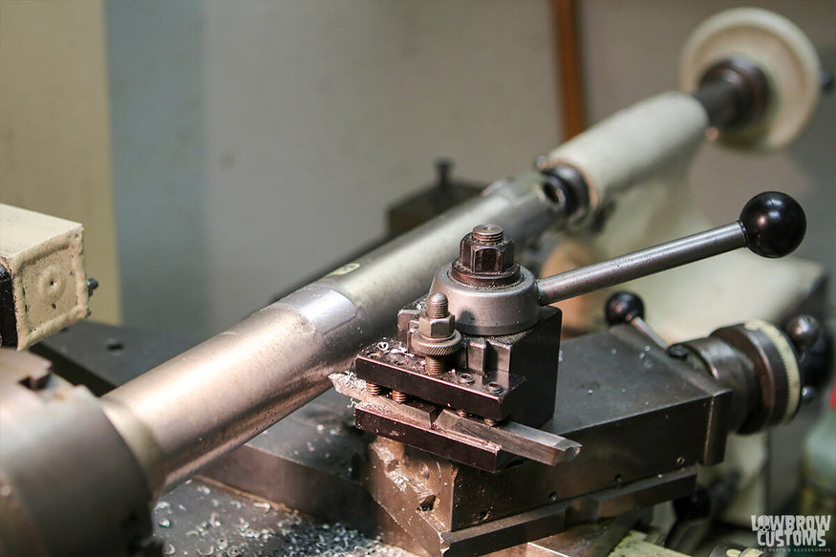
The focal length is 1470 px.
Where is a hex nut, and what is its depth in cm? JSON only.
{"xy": [485, 255], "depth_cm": 68.9}
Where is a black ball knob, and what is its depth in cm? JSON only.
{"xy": [773, 224], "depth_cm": 71.6}
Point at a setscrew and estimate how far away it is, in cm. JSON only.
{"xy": [436, 313], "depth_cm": 66.7}
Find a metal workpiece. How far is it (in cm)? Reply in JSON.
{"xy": [300, 339], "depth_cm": 70.8}
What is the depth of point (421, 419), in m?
0.686
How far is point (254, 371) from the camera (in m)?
0.685
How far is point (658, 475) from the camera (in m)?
0.773
